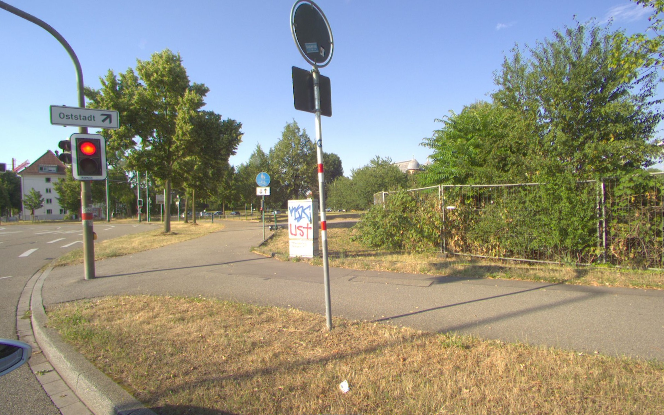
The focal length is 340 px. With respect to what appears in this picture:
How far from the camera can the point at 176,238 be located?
1738cm

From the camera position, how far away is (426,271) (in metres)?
6.99

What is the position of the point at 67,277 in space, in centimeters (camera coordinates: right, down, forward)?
(-624, 145, 799)

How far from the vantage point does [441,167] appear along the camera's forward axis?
33.7ft

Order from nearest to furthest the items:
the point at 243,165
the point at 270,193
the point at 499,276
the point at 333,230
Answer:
1. the point at 499,276
2. the point at 270,193
3. the point at 333,230
4. the point at 243,165

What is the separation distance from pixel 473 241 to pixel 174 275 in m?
7.48

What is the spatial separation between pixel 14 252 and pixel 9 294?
29.2 ft

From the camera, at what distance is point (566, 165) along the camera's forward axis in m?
7.50

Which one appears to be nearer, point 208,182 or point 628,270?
point 628,270

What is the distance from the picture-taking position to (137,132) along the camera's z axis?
16.9m

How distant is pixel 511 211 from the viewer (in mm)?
8393

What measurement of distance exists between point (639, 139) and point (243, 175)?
129 ft

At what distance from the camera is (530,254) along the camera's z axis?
30.2ft

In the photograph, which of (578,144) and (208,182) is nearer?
(578,144)

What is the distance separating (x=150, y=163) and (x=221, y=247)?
26.4ft

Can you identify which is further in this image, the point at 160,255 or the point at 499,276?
the point at 160,255

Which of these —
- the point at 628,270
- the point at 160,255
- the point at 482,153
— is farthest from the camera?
the point at 160,255

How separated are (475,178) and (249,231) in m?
13.2

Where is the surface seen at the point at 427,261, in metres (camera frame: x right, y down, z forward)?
(2.38, 1.15, 8.51)

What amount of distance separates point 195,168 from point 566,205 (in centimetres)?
2411

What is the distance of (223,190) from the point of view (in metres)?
52.8

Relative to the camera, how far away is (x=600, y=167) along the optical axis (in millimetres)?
7385

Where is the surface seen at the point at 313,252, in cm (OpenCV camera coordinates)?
(-48, 95, 874)
